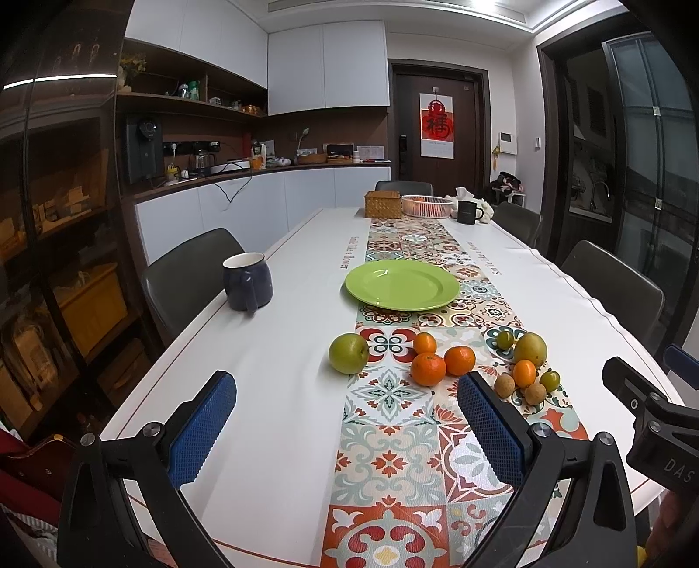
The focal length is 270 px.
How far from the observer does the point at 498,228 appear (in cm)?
101.6

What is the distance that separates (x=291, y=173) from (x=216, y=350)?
2066mm

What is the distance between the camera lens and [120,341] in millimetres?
857

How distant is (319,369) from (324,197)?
2.051 metres

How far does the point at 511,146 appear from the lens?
1.899 m

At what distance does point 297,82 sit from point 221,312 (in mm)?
2177

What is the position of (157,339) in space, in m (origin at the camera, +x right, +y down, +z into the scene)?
(-0.880, 0.195, 1.013)

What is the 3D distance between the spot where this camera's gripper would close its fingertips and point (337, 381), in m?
0.196

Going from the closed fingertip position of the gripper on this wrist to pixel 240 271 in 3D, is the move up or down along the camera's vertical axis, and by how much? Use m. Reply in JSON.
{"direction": "up", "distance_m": 0.078}

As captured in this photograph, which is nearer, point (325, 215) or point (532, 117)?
point (325, 215)

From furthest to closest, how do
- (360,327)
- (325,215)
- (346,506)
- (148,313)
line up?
(325,215), (148,313), (360,327), (346,506)

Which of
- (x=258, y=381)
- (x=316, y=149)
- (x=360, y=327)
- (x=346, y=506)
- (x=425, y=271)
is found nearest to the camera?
(x=346, y=506)

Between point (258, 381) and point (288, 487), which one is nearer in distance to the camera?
point (288, 487)

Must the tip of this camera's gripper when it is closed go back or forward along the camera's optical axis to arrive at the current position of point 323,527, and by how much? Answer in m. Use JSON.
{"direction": "forward", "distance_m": 0.027}

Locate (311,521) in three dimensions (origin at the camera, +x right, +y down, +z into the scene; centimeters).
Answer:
(-2.9, 18.4, 16.1)

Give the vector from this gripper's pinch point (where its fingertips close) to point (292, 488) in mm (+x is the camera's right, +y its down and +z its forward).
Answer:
(-48, 134, 60)

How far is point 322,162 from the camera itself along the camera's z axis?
2.112 metres

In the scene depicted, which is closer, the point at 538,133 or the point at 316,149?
the point at 538,133

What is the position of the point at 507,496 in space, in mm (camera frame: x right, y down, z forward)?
(145, 179, 158)

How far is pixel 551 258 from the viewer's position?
5.746ft

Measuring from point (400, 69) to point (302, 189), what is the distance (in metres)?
1.585

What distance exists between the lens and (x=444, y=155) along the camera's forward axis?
2251 millimetres

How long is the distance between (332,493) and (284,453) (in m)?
0.064

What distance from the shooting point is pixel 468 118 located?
2019 millimetres

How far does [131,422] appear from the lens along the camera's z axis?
0.227 m

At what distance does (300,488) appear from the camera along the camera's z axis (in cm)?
19.1
